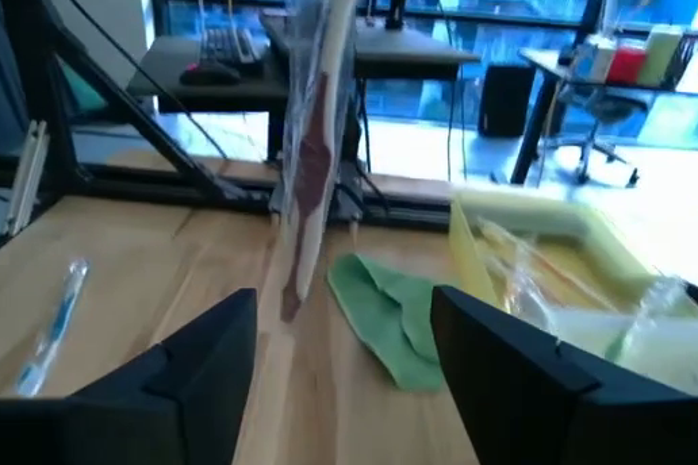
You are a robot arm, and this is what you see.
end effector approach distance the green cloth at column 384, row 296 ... 318 millimeters
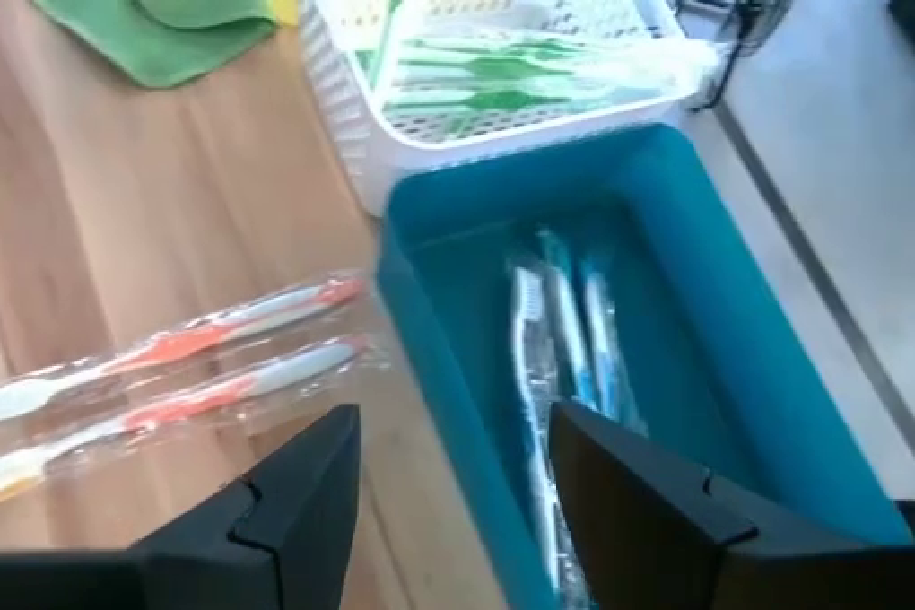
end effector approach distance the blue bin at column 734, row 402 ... 204 millimeters
